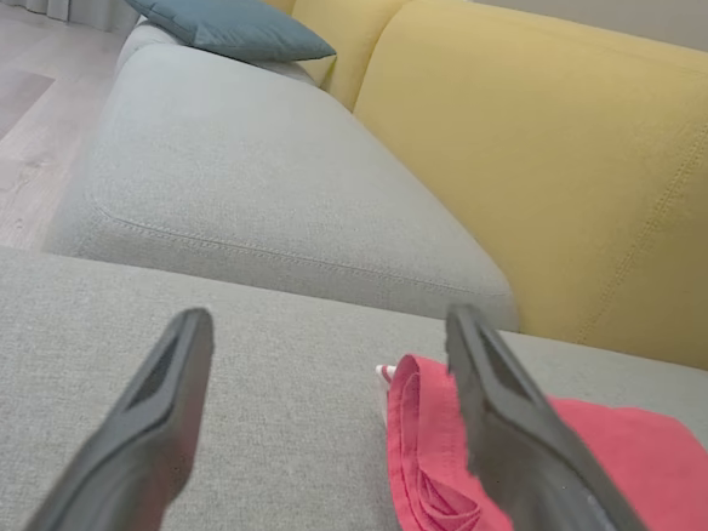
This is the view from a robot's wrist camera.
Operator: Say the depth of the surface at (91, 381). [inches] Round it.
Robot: 12 in
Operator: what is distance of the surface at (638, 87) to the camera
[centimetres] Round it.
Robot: 74 cm
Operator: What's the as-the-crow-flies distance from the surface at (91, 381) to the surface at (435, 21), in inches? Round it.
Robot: 48 in
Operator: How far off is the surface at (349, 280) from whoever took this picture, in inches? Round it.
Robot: 26 in
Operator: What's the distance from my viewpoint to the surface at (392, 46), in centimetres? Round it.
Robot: 149 cm
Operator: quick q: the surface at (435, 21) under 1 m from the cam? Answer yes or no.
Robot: no
